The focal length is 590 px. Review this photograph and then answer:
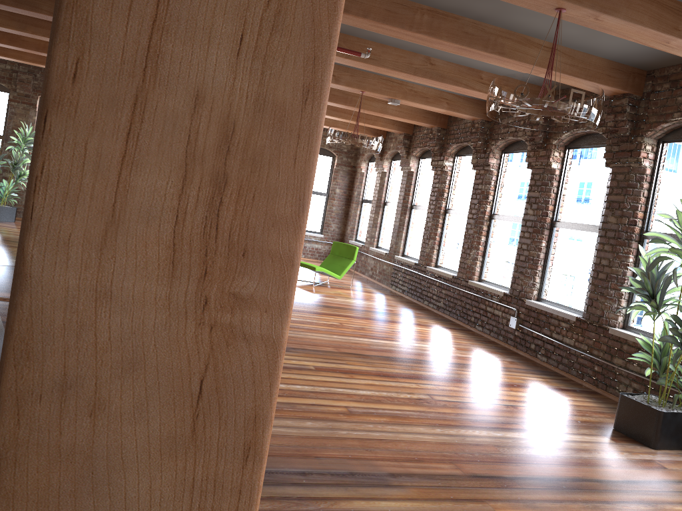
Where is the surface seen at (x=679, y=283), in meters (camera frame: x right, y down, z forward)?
(3.23, 0.53, 5.65)

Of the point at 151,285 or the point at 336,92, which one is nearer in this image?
the point at 151,285

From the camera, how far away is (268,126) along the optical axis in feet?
2.14

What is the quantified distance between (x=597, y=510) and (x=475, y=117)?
21.2 ft

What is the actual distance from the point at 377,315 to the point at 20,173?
8.33 metres

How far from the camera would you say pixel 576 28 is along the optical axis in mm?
5295

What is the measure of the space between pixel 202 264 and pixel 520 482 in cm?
349

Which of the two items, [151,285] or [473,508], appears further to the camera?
[473,508]

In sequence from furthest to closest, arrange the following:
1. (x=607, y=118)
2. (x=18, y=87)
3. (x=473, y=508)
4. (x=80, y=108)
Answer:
(x=18, y=87) → (x=607, y=118) → (x=473, y=508) → (x=80, y=108)

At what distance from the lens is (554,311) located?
276 inches

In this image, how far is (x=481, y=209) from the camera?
8.98 meters

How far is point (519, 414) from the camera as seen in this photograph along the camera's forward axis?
4.91 m

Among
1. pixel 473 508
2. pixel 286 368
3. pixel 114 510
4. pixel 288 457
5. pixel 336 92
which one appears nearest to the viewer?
pixel 114 510

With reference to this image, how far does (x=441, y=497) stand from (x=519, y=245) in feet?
17.0

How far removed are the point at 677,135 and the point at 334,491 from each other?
16.4 feet

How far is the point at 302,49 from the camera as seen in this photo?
655 mm

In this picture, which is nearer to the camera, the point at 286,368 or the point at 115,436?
the point at 115,436

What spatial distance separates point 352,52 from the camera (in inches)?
238

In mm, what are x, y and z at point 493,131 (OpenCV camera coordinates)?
(2291, -1453, 8843)

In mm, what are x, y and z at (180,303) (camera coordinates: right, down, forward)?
(-174, 81, 639)

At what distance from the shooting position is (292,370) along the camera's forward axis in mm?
5054

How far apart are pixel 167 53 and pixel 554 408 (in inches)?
213

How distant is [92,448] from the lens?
625 millimetres
